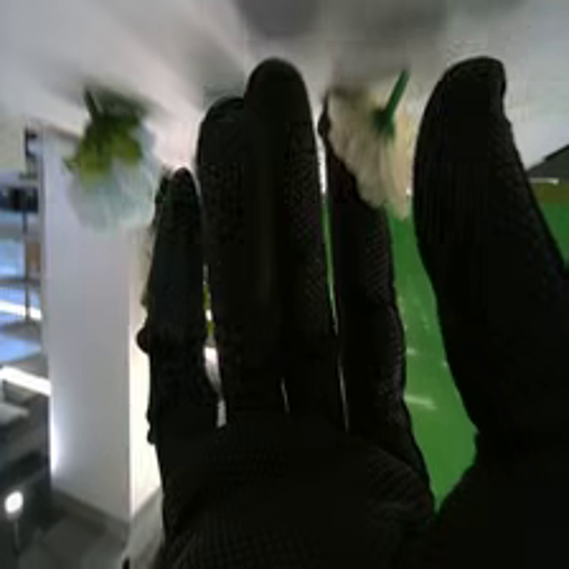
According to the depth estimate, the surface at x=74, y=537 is 267 cm from the camera.
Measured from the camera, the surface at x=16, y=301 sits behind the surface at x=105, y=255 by 115 cm.
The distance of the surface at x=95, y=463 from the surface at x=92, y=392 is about 38 cm.
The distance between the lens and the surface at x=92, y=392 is 252 cm.
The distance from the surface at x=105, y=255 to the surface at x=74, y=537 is 157 cm.
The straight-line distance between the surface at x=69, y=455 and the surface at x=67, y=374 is 44 cm.
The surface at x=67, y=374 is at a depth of 256 cm.
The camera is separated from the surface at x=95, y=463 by 258 cm.
